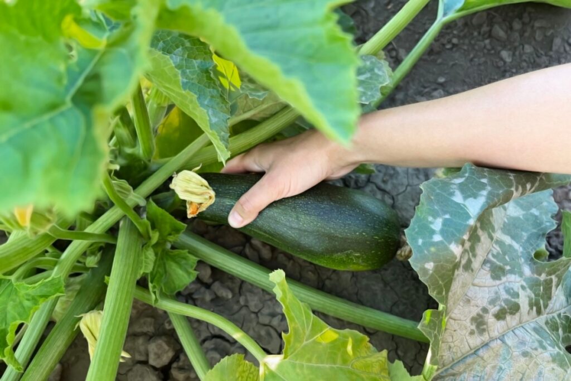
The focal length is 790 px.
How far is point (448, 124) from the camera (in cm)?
79.2
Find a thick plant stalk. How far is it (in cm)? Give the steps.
Position in the image: (298, 289)
Edges: (175, 241), (427, 341)
Apparent span = √((427 − 175)² + (341 − 241)²) = 271 px
True span ≈ 30.5 cm
Depth = focal length × true span ÷ apparent span = 790 × 30.5 ÷ 271 = 88.9 cm
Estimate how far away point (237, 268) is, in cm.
88.4
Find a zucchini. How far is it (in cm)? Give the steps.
Position in the image: (314, 222)
Edges: (201, 174), (398, 241)
Apparent span = √((398 − 201)² + (241 − 174)²) = 208 px
True span ≈ 23.1 cm
Depth = focal length × true span ÷ apparent span = 790 × 23.1 ÷ 208 = 87.7 cm
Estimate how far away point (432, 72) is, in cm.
105.5
